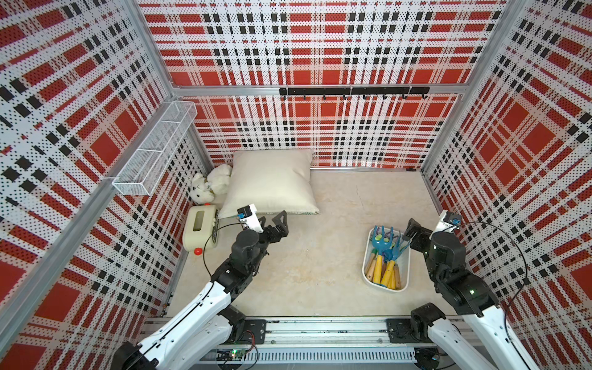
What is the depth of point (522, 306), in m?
0.71
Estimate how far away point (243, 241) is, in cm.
56.6
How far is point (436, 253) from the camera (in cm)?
52.3
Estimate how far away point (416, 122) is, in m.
1.07
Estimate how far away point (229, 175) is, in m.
1.07
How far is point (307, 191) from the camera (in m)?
1.00
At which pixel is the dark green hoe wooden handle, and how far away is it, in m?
(398, 285), 0.828 m
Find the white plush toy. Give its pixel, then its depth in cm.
(204, 189), 105.0 cm
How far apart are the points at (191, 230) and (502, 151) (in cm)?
117.4
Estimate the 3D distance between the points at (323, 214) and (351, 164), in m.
0.39
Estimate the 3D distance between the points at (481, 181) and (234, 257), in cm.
93.4
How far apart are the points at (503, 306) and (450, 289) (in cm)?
49.6
